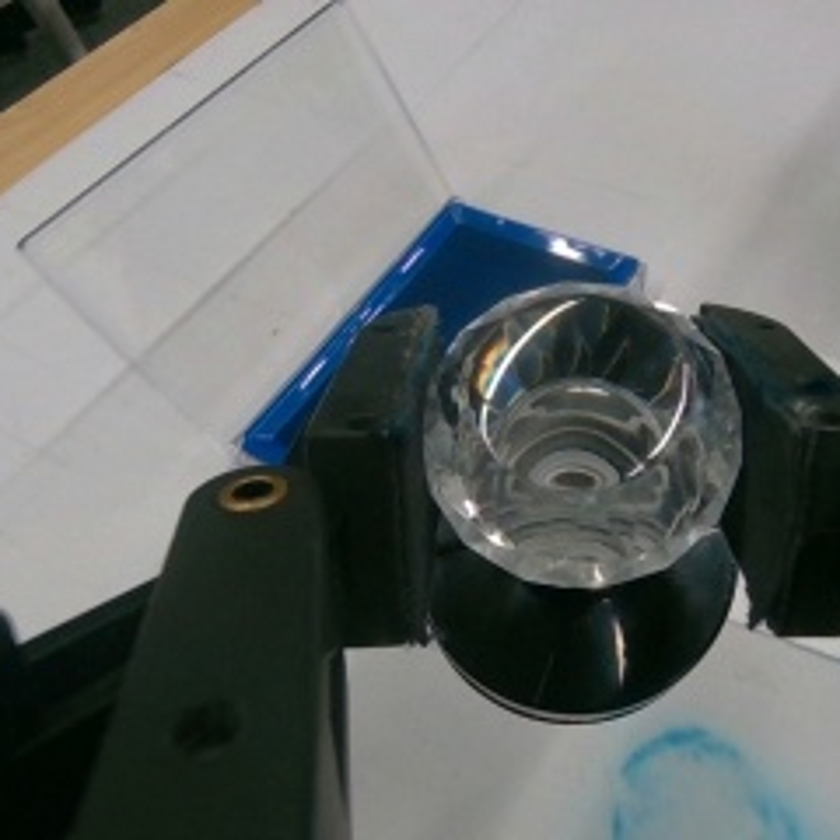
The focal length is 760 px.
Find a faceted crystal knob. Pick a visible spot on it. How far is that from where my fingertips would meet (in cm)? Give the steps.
Where the fingertips would meet: pixel (563, 388), depth ~ 10.8 cm
Faceted crystal knob: pixel (582, 411), depth ~ 8.4 cm
Ahead = object depth - fingertip depth = 8.4 - 10.8 = -2.4 cm
Right of the fingertips ~ 0.1 cm
Down from the fingertips ~ 0.4 cm
Straight-line distance = sqrt(ahead**2 + right**2 + down**2) = sqrt((-2.4)**2 + 0.1**2 + 0.4**2) = 2.4 cm
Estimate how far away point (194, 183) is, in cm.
23.1
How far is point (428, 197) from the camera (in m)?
0.311
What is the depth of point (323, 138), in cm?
26.4
